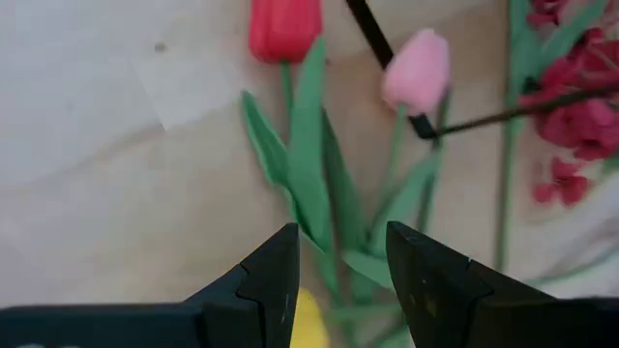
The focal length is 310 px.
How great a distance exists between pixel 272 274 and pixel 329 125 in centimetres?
11.5

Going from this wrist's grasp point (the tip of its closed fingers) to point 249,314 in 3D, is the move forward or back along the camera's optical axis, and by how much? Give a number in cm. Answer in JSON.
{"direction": "back", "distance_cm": 5.9}

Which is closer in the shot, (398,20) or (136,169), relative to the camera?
(136,169)

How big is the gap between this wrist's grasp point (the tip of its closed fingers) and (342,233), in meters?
0.06

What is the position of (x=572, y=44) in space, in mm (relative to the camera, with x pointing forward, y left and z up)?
(197, -166, 84)

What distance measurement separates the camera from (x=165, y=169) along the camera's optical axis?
145 mm

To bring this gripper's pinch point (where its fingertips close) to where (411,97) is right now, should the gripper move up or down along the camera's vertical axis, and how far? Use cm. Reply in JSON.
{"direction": "up", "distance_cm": 5.9}

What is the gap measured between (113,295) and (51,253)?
1.19 inches

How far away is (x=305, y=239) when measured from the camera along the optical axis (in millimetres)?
162

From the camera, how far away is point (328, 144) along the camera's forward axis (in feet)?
0.56

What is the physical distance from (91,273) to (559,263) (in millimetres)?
283

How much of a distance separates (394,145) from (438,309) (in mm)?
124

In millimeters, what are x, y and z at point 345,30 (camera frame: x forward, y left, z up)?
(177, -19, 84)

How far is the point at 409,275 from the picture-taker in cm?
8.5

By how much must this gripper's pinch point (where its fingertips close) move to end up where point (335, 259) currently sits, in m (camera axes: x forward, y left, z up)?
(0.056, -0.002, -0.025)

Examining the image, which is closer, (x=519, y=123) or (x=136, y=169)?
(x=136, y=169)

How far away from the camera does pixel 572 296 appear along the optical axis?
22.0cm

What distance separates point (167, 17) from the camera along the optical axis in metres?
0.15

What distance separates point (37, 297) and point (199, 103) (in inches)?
4.16

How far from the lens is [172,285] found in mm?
143

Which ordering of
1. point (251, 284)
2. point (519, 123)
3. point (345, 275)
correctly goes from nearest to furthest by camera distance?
1. point (251, 284)
2. point (345, 275)
3. point (519, 123)

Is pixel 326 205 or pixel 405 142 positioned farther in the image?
pixel 405 142

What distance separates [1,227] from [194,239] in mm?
74

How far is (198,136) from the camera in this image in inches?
5.90

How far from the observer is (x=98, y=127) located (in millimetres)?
137

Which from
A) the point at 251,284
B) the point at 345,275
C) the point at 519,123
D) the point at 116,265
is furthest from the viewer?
the point at 519,123

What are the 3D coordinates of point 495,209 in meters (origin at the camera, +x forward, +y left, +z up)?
(0.203, -0.120, -0.021)
